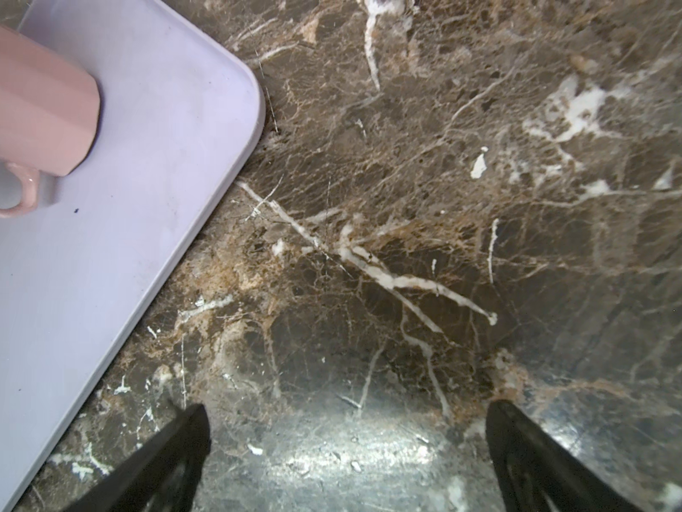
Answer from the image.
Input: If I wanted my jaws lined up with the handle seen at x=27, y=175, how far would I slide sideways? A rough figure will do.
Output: 10 in left
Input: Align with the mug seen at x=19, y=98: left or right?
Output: Left
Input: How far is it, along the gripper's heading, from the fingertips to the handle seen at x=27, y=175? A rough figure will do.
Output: 6 in
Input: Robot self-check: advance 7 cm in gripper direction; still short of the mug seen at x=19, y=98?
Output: Yes
